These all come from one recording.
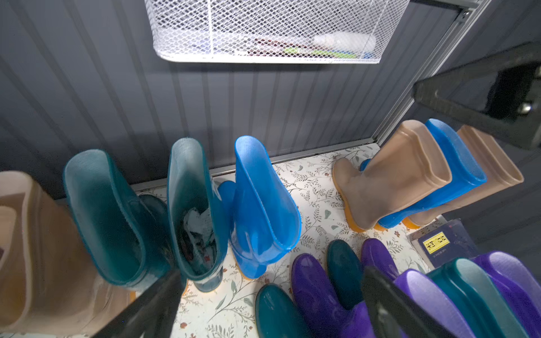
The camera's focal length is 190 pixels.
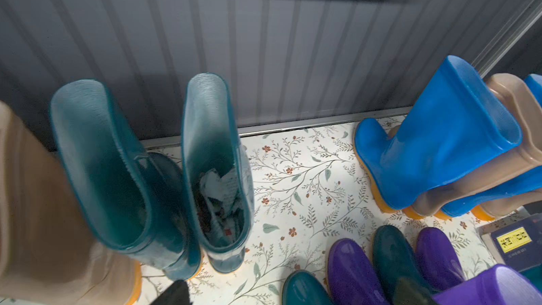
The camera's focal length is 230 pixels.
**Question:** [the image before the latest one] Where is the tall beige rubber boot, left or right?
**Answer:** right

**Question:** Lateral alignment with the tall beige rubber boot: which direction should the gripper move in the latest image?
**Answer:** left

